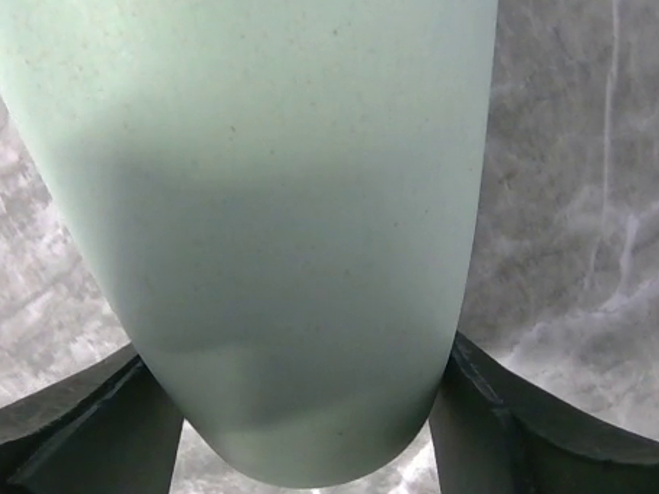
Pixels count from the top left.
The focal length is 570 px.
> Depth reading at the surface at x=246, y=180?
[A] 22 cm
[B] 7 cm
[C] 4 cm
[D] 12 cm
B
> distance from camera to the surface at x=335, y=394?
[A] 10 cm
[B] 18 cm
A
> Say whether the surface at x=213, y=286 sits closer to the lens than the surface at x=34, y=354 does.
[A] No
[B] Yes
B
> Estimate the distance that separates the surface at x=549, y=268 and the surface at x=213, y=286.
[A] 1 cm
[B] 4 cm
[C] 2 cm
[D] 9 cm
D
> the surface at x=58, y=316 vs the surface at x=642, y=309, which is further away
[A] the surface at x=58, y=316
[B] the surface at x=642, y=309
A
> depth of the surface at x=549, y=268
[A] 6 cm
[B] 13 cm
B
